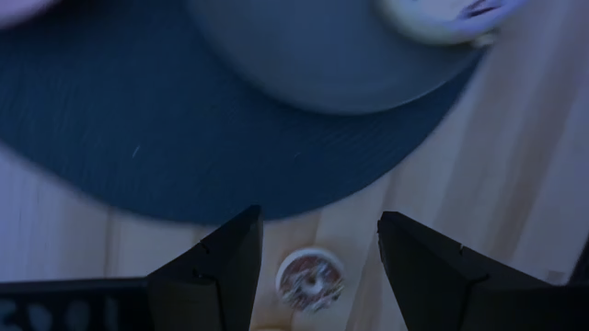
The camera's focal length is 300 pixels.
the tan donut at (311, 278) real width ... 4.7 centimeters
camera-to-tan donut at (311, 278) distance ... 20.9 centimeters
